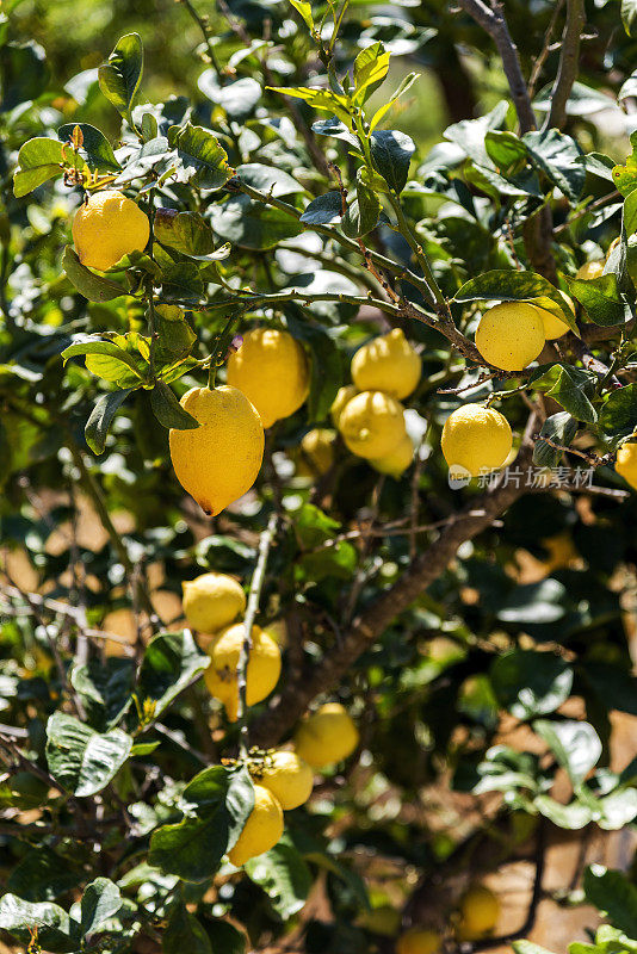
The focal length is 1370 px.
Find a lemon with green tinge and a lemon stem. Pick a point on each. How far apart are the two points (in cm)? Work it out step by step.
Lemon with green tinge: pixel (217, 447), depth ≈ 98.0 cm
Lemon stem: pixel (248, 627), depth ≈ 113.0 cm
Gap across the image ≈ 14.6 cm
Depth gap = 113.0 − 98.0 = 15.0 cm
Straight-line distance = √(gap across the image² + depth gap²) = √(14.6² + 15.0²) = 20.9 cm
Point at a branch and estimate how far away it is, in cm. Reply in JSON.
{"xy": [388, 607], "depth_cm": 128.5}
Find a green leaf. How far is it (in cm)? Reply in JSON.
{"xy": [514, 291], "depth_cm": 98.1}
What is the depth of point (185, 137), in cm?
98.6
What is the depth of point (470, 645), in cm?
158.1
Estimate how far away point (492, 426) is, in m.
0.980
